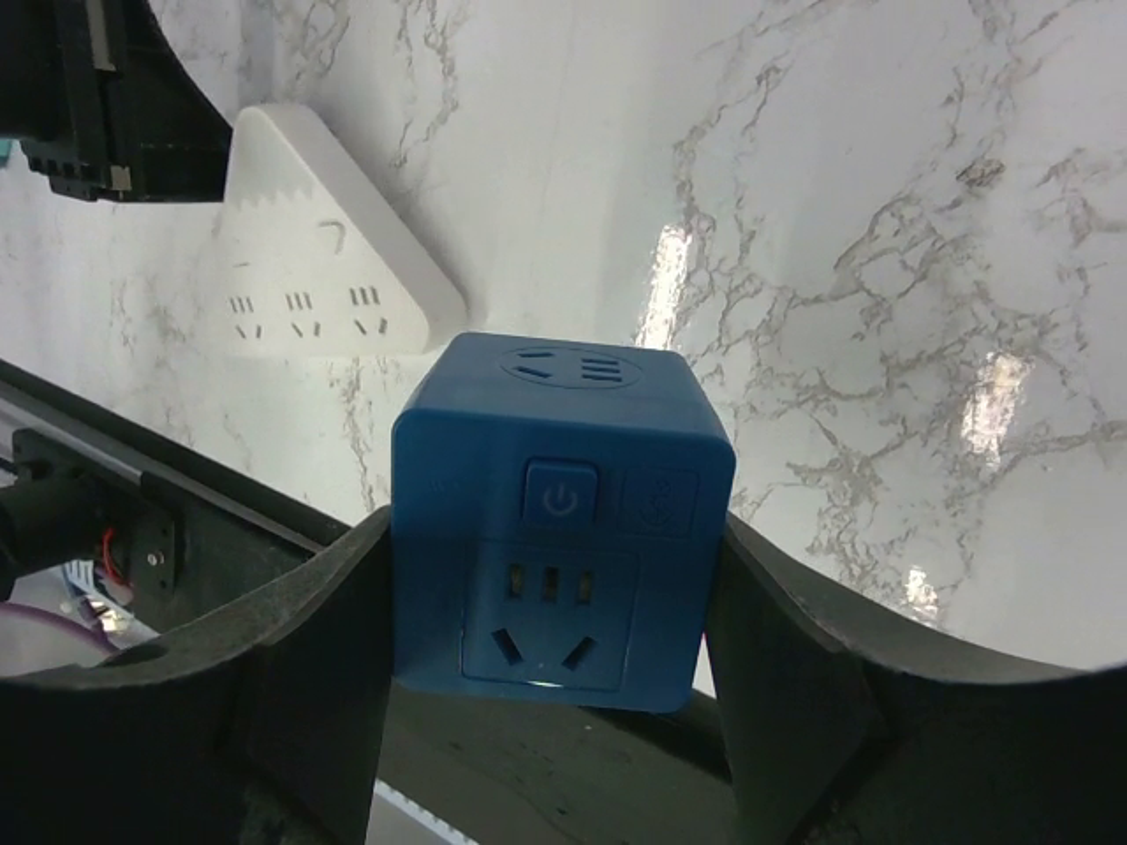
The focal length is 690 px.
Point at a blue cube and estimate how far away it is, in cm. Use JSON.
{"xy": [560, 470], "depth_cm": 11.6}
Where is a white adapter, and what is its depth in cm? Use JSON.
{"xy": [326, 273], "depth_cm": 31.8}
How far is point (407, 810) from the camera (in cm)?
40.4
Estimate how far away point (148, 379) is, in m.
0.456
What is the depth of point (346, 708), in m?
0.103
